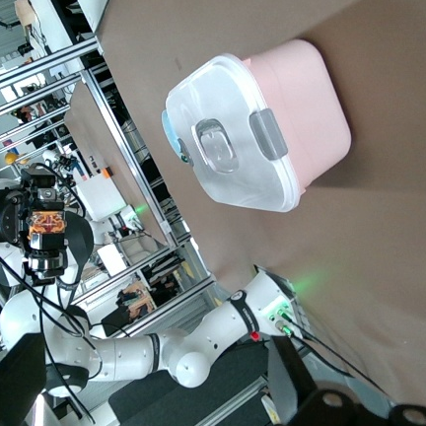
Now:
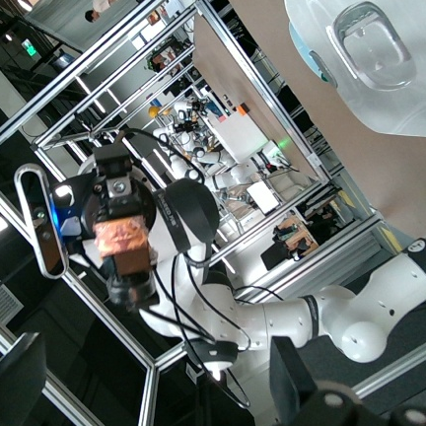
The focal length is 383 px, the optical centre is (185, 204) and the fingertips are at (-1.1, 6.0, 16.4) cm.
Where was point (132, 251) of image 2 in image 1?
[53, 233]
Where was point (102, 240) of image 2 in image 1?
[34, 223]
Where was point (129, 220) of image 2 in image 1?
[55, 213]
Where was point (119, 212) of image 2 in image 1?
[49, 207]
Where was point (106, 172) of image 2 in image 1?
[38, 183]
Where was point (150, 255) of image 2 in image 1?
[63, 241]
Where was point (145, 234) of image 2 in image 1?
[63, 225]
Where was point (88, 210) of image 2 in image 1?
[3, 215]
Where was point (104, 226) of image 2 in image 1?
[38, 214]
